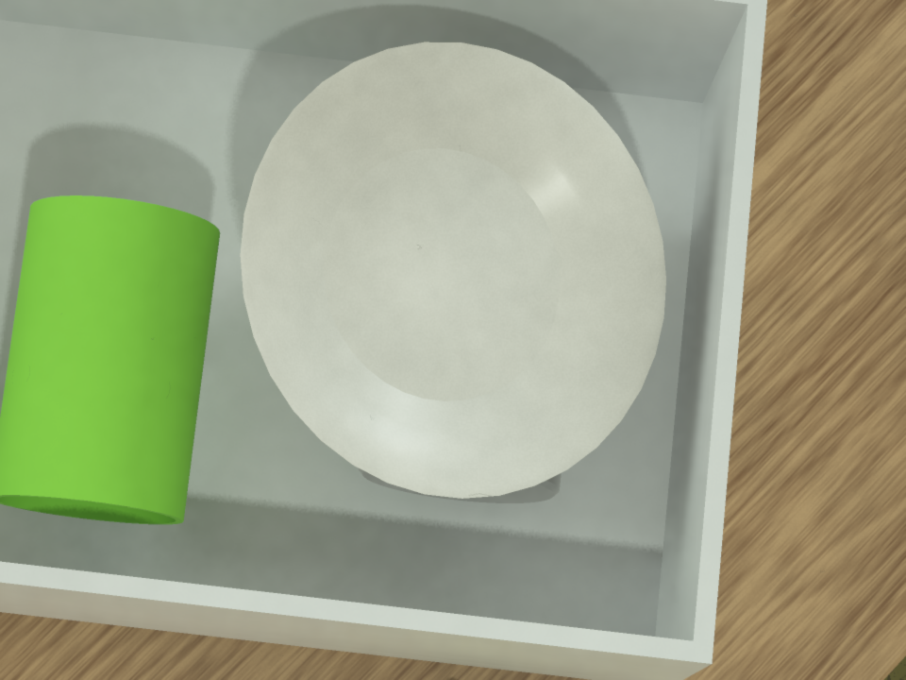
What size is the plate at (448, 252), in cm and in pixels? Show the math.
Physical size ≈ 17.0 cm
Edges: (397, 47), (509, 492)
Apparent size = √((509 − 397)² + (492 − 47)²) = 459 px
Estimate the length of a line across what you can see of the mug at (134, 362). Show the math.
Physical size ≈ 7.2 cm
Edges: (11, 347), (202, 371)
Apparent size = √((202 − 11)² + (371 − 347)²) = 193 px
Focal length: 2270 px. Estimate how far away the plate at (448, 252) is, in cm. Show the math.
Depth = focal length × physical size ÷ apparent size = 2270 × 17.0 ÷ 459 = 84.1 cm
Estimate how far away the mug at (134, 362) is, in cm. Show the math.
Depth = focal length × physical size ÷ apparent size = 2270 × 7.2 ÷ 193 = 84.7 cm
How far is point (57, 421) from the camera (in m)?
0.834
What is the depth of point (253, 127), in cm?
97.5
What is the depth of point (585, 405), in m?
0.861
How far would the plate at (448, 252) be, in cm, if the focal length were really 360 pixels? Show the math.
Depth = focal length × physical size ÷ apparent size = 360 × 17.0 ÷ 459 = 13.3 cm
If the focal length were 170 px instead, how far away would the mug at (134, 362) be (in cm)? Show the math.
Depth = focal length × physical size ÷ apparent size = 170 × 7.2 ÷ 193 = 6.3 cm
